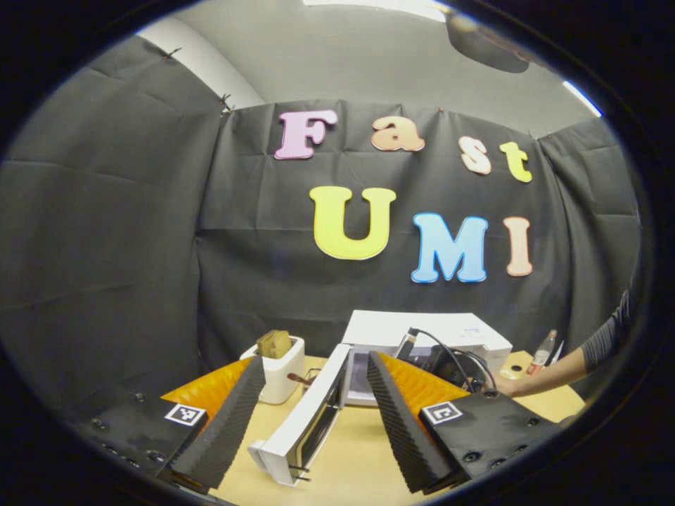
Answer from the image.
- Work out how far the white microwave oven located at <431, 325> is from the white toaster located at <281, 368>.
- Measured point to point, the white microwave oven located at <431, 325> and the white toaster located at <281, 368> are 43.4 centimeters apart.
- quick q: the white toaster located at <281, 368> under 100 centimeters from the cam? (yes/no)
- yes
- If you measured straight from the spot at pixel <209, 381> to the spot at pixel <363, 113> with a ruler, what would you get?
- Straight-line distance, the spot at pixel <209, 381> to the spot at pixel <363, 113>: 125.7 centimeters.
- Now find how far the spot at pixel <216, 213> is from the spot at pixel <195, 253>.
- Taking depth into account, the spot at pixel <195, 253> and the spot at pixel <216, 213> are 22.0 centimeters apart.
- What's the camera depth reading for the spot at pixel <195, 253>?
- Seen from the camera, the spot at pixel <195, 253> lies at a depth of 82.7 centimeters.
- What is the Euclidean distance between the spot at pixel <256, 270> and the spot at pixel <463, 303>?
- A string stretched from the spot at pixel <256, 270> to the spot at pixel <463, 303> would measure 91.6 centimeters.
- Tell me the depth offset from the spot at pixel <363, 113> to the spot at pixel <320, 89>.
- The camera's distance to the spot at pixel <320, 89> is greater than its distance to the spot at pixel <363, 113> by 80.3 centimeters.
